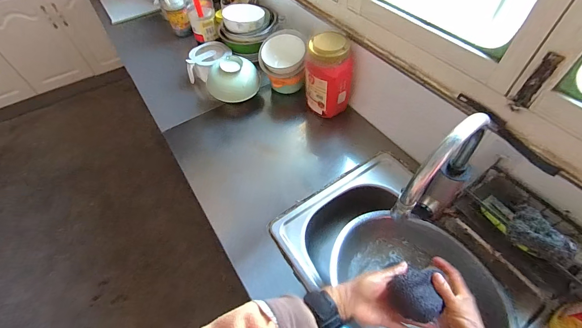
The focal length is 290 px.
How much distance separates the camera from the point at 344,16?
82.4 centimetres

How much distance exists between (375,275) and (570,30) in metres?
0.474

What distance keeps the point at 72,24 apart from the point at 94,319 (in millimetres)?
1802

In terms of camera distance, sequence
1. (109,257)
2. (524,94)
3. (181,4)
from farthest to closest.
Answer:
(109,257), (181,4), (524,94)

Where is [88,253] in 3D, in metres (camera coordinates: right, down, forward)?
(-1.032, 0.455, 1.466)

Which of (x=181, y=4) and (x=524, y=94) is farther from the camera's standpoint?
(x=181, y=4)

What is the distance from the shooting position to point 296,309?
1.256 ft

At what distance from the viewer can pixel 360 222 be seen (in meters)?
0.657

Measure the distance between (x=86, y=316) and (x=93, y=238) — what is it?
1.324ft

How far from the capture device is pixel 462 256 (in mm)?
671

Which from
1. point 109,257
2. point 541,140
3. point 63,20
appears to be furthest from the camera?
point 63,20

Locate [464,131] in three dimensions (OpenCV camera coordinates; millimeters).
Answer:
(230, -43, 383)

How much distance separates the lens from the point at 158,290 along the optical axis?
1.353 m

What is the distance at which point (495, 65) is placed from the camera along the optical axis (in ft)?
1.810

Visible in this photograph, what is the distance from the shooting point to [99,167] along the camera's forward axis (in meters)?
1.810

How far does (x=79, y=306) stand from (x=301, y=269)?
1237mm

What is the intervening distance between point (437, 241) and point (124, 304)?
4.350 feet

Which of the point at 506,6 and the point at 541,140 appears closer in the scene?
the point at 506,6

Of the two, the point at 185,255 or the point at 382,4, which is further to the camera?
the point at 185,255

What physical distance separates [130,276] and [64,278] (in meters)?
0.449

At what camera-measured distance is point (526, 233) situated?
488mm

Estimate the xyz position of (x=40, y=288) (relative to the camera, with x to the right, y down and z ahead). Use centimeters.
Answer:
(-126.7, 62.8, 145.3)

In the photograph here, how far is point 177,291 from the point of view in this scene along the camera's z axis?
1.390 meters
